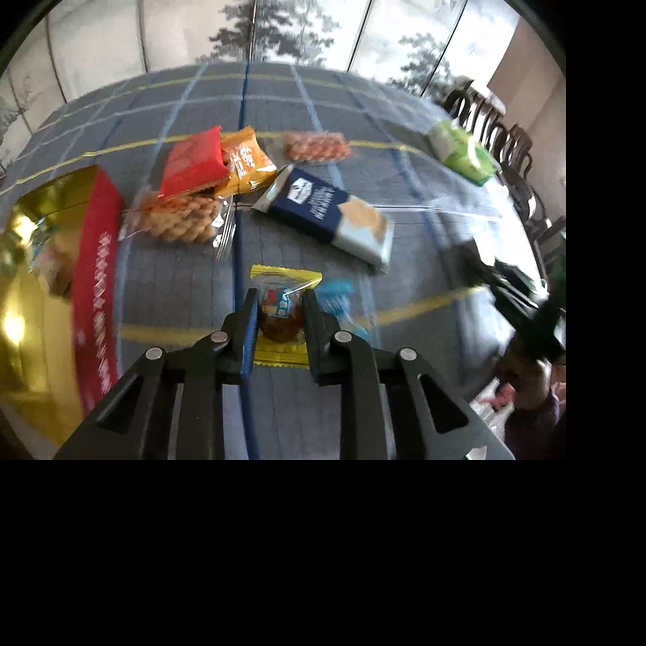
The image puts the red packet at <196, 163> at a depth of 16 cm.
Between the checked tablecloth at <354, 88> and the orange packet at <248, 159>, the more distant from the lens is the checked tablecloth.
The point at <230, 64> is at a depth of 37 cm.
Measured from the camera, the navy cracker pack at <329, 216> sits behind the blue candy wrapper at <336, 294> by 3 cm.
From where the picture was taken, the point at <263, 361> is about 10 cm away.
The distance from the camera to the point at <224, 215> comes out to 17 cm.
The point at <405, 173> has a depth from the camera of 25 cm.
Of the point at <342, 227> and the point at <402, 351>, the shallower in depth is the point at <402, 351>.
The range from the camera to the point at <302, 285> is 12 cm.
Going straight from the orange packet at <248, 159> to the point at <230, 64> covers 39 cm.
